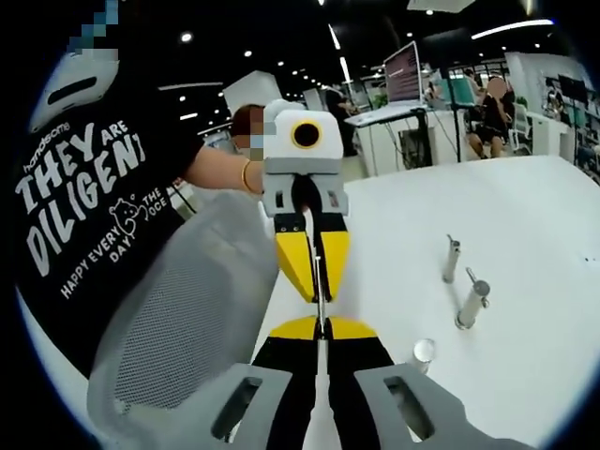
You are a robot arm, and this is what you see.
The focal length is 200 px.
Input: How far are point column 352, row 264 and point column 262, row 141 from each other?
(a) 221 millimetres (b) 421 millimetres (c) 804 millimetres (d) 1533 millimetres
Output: a
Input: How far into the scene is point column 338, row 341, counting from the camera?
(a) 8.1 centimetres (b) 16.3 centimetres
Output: a
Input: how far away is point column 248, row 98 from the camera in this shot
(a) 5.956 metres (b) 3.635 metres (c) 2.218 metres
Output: b
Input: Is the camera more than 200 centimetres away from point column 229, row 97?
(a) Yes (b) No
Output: a
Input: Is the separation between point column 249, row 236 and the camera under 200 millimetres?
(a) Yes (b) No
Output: b
